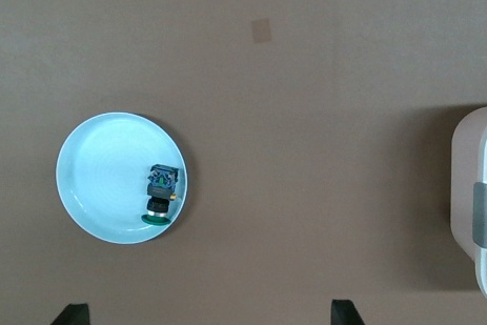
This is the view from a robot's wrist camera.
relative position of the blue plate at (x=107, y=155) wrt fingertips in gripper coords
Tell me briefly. 0.174 m left, 0.026 m up and 0.411 m forward to get there.
